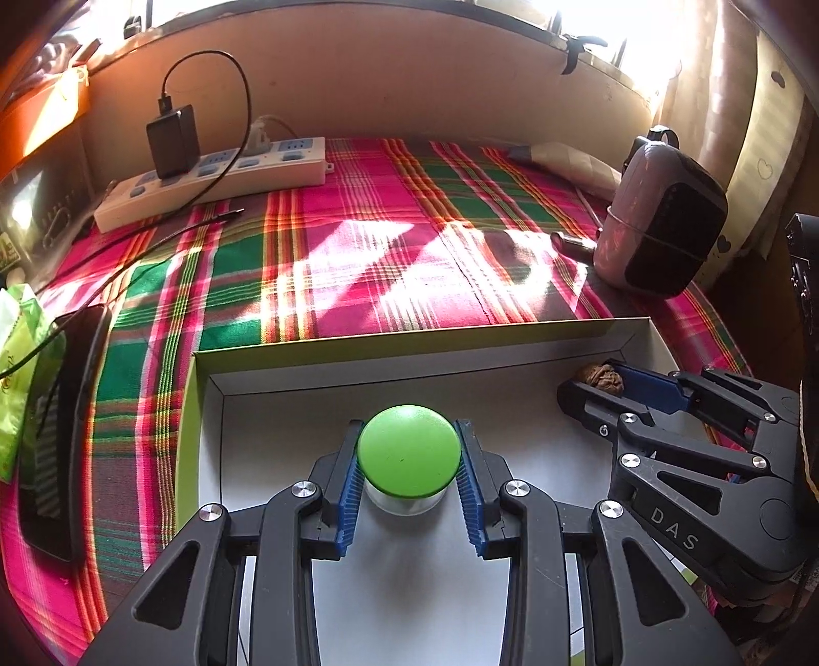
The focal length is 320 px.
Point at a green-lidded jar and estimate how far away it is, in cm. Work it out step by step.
Position in the image: (408, 451)
Opposite edges: (361, 472), (462, 446)
Size in the image = sqrt((462 - 361)^2 + (472 - 446)^2) = 104 px
Physical size ≈ 3.3 cm
Distance = focal length * physical size / size in the image = 320 * 3.3 / 104 = 10.2 cm
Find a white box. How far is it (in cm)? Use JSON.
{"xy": [650, 338], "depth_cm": 15.2}
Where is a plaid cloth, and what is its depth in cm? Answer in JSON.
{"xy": [359, 241], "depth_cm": 20.1}
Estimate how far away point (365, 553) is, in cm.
10.1
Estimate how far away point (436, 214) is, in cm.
24.0
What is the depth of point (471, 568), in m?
0.102
